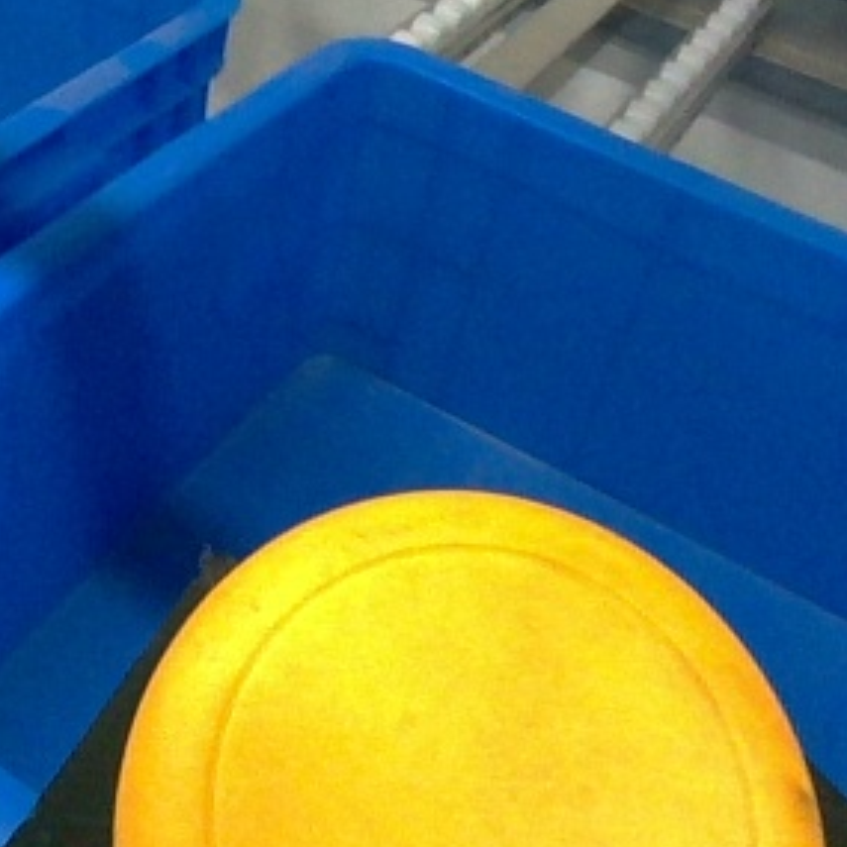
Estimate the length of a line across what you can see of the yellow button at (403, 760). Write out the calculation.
Physical span ≈ 3.8 cm
Opposite edges: (123, 760), (803, 760)
Apparent span = 803 - 123 = 680 px
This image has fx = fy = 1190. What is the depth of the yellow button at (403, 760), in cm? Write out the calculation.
Distance from the camera = focal length * physical span / apparent span = 1190 * 3.8 / 680 = 6.7 cm
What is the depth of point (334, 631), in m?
0.069
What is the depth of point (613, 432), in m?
0.488
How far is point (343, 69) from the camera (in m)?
0.445
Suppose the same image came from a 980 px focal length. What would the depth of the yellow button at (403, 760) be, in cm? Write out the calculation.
Distance from the camera = focal length * physical span / apparent span = 980 * 3.8 / 680 = 5.5 cm
